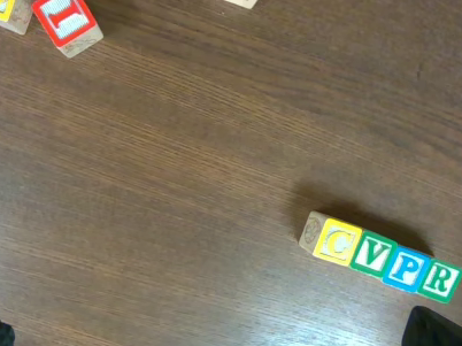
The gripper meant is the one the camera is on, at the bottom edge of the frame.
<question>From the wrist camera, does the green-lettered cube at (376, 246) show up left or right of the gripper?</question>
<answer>right</answer>
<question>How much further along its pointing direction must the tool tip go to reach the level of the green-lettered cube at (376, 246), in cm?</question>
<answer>approx. 15.9 centimetres</answer>
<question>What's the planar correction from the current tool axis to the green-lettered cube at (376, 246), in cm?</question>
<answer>right: 13.0 centimetres, then down: 7.3 centimetres</answer>
